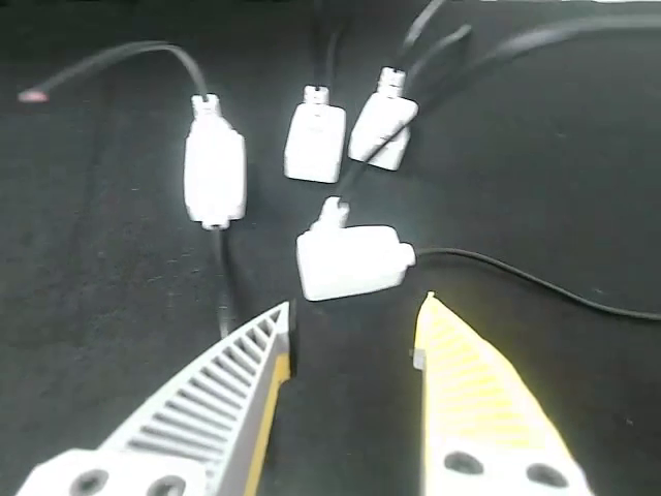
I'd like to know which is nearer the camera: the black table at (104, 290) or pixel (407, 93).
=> The black table at (104, 290).
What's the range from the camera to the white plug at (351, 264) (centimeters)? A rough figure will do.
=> 22 centimeters.
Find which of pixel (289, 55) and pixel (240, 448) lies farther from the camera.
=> Pixel (289, 55).
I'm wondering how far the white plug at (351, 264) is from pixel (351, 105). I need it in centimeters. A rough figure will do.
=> 14 centimeters.
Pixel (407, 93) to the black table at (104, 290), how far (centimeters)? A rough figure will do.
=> 23 centimeters.
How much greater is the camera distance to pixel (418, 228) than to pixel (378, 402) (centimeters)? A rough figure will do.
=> 5 centimeters.
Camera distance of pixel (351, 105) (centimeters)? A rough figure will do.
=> 32 centimeters.
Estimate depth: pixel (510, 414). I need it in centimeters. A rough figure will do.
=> 9 centimeters.
